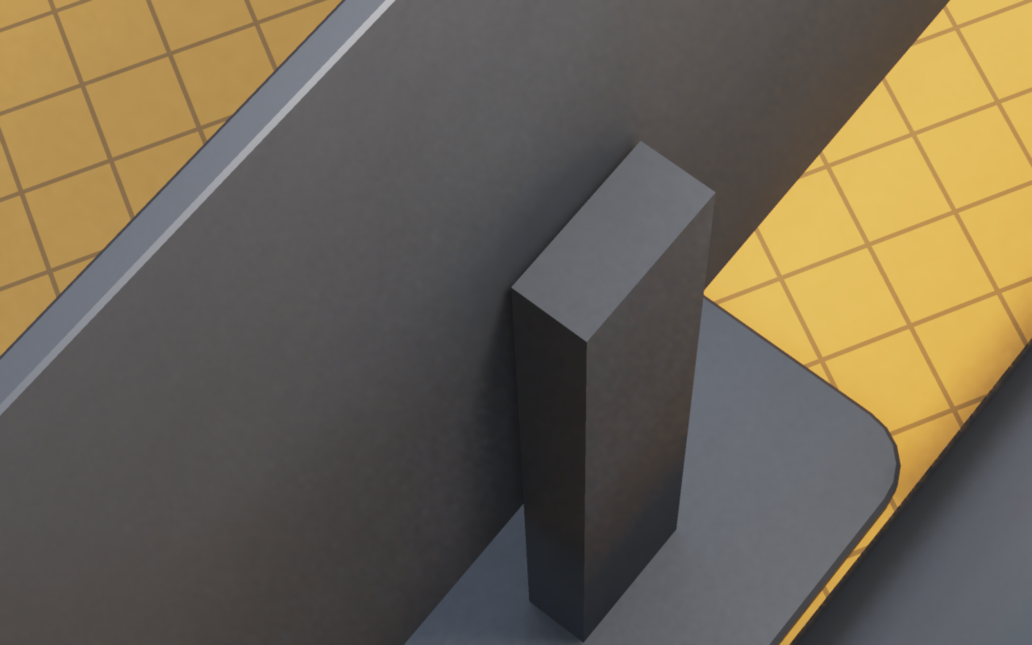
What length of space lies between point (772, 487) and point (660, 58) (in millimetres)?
304

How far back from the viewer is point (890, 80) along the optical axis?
3.185ft

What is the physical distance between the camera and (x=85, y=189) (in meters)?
0.959

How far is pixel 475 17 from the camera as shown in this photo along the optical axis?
500mm

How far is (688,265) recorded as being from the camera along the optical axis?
66.1 cm

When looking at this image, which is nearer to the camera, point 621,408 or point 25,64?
point 621,408

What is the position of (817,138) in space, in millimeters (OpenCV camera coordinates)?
(102, -62, 818)

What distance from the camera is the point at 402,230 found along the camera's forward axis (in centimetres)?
54.1

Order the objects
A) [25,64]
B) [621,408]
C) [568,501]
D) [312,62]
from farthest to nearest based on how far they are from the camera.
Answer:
[25,64], [568,501], [621,408], [312,62]

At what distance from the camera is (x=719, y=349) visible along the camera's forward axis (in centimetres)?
91.3

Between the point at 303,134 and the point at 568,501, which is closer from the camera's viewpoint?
the point at 303,134

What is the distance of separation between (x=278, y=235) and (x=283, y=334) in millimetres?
40

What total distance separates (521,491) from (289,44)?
0.284 m

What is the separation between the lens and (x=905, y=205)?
94.8 cm

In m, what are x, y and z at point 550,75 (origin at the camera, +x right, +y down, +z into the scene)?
(0.008, -0.057, 0.560)

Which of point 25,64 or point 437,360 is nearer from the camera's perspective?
point 437,360

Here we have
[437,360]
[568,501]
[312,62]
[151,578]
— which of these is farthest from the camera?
[568,501]

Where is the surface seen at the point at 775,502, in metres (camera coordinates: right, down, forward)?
(0.095, 0.066, 0.888)

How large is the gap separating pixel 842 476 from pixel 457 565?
0.190 m

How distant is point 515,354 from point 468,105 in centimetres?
15.1

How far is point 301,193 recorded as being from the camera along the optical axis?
18.92 inches

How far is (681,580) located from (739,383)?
0.266 ft

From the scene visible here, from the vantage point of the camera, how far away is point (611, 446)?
0.716 m
